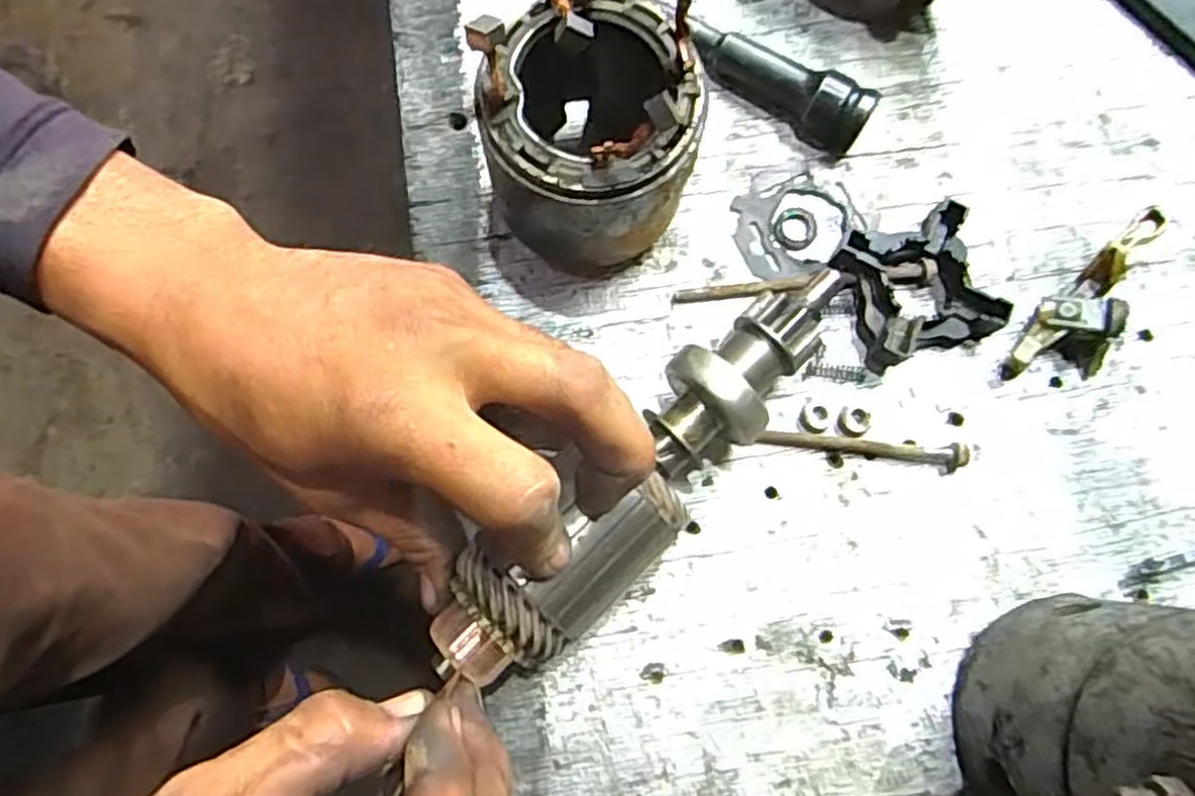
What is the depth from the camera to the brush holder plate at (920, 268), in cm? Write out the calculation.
Opposite edges: (863, 362), (1011, 305)
True size across the line of sight ≈ 6.2 cm
Size in the image = √((1011 - 863)² + (362 - 305)²) = 159 px
Focal length ≈ 780 px
Distance from the camera = focal length · true size / size in the image = 780 · 6.2 / 159 = 30.4 cm
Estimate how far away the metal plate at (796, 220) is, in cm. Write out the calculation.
Opposite edges: (737, 247), (854, 207)
True size across the line of sight ≈ 5.0 cm
Size in the image = √((854 - 737)² + (247 - 207)²) = 124 px
Distance from the camera = focal length · true size / size in the image = 780 · 5.0 / 124 = 31.5 cm
